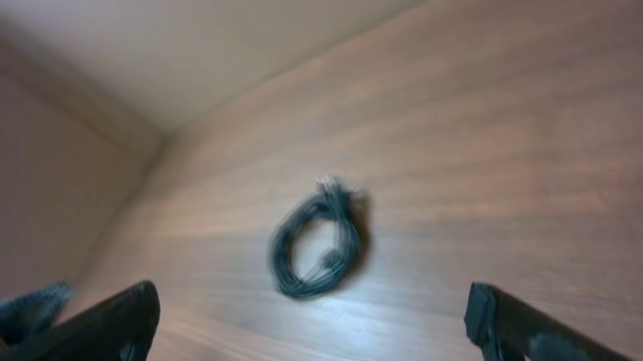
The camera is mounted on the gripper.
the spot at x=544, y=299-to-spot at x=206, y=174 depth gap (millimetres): 459
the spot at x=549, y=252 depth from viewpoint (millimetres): 228
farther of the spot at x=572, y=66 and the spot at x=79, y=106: spot at x=79, y=106
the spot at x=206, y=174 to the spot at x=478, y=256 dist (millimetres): 555
